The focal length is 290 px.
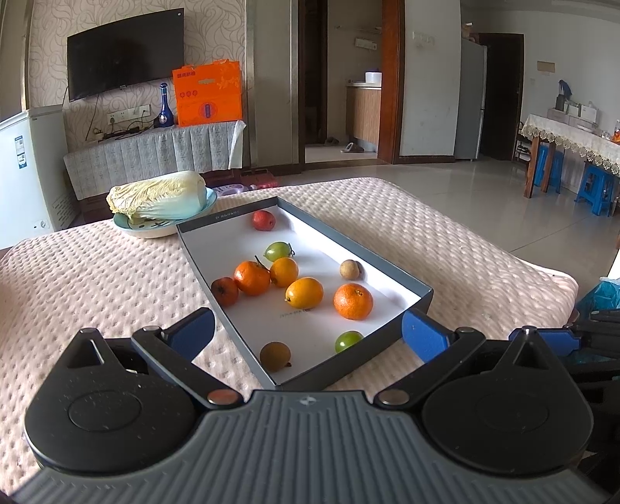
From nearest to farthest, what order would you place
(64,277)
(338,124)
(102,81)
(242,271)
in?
(242,271), (64,277), (102,81), (338,124)

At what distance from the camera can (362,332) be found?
264mm

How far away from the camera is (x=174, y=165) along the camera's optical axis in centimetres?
161.0

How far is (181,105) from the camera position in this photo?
147.0 cm

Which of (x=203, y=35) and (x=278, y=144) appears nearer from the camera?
(x=203, y=35)

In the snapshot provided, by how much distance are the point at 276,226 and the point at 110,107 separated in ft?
6.620

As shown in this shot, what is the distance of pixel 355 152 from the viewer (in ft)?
10.061

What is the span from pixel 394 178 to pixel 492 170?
5.158ft

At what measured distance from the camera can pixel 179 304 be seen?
0.998ft

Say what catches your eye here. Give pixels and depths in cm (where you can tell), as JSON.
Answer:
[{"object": "plate", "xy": [128, 226]}, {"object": "cabbage", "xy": [159, 197], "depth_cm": 44.3}, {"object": "shallow grey box", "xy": [401, 275], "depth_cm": 28.9}]

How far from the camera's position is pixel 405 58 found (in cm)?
215.6

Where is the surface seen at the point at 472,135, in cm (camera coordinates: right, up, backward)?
(194.9, 128.8, -289.8)

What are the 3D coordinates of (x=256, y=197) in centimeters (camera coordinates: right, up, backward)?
(-10.8, 9.3, -58.4)

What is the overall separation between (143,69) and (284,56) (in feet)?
3.401

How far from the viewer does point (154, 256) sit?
1.285ft

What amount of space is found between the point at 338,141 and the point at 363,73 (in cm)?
99.2

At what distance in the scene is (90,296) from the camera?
303mm

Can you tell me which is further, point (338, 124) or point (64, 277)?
point (338, 124)
